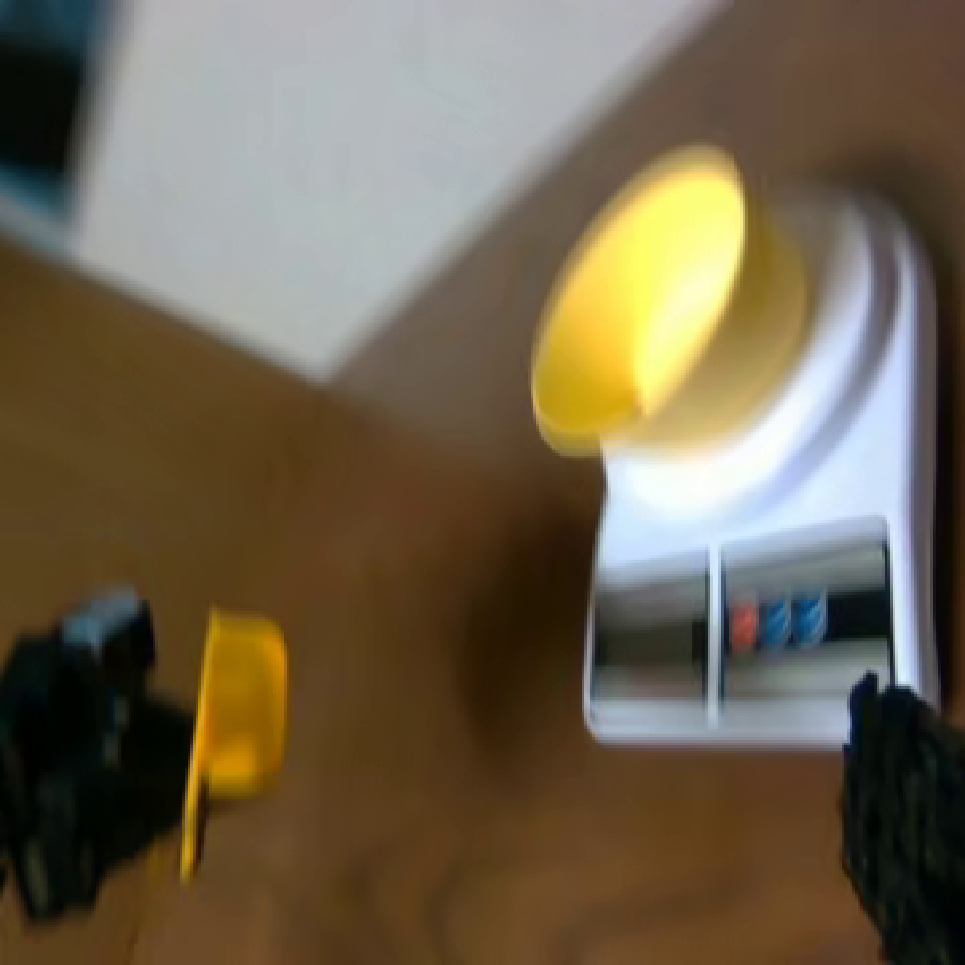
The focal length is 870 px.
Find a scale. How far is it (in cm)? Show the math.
Position in the image: (762, 446)
Edges: (732, 164), (737, 743)
Span in pixels = √((737 - 732)² + (743 - 164)²) = 579 px
True span ≈ 20.2 cm
Distance = focal length × true span / span in pixels = 870 × 20.2 / 579 = 30.4 cm
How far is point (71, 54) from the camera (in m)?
0.774
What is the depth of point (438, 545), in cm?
60.0
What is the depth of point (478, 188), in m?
0.785
